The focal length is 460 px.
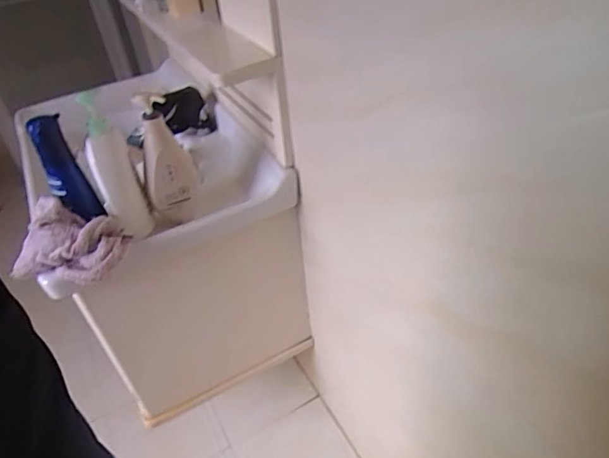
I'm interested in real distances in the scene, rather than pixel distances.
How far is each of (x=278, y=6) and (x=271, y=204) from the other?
1.188ft

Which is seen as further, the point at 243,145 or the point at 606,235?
the point at 243,145

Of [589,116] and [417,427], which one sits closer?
[589,116]

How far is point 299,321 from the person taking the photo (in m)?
1.230

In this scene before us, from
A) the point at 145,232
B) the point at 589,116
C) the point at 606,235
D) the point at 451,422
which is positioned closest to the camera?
the point at 589,116

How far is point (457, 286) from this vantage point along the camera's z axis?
57.1cm

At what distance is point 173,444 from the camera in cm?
137.8

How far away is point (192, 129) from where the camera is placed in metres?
1.225

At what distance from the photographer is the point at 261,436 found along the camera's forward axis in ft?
4.718

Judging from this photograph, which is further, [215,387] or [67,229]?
[215,387]

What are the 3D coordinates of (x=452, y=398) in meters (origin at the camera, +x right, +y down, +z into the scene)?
(0.213, 0.245, 0.671)

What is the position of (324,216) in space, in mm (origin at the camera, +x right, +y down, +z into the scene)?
(40, -25, 929)

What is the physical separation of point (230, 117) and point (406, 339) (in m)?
0.755

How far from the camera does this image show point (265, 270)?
3.530ft

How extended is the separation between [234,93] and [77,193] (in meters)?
0.419

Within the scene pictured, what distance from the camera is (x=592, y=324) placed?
1.345 feet

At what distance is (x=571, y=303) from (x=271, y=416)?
4.037 ft

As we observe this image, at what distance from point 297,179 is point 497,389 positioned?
557 mm

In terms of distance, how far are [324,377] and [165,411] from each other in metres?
0.488

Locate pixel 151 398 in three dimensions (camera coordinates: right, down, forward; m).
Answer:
(-0.377, 0.416, 1.144)

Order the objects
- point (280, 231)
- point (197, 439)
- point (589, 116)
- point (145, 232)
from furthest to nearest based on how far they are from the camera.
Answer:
point (197, 439) → point (280, 231) → point (145, 232) → point (589, 116)

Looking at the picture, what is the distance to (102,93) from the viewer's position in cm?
144.3

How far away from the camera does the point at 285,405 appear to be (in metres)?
1.500
